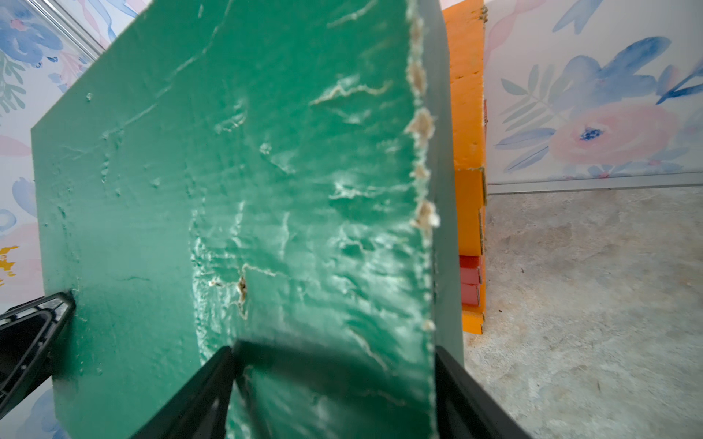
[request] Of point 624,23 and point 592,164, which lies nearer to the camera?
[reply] Point 624,23
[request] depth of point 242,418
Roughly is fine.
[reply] About 4 inches
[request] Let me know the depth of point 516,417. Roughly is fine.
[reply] About 13 inches
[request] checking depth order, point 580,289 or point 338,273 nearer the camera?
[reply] Point 338,273
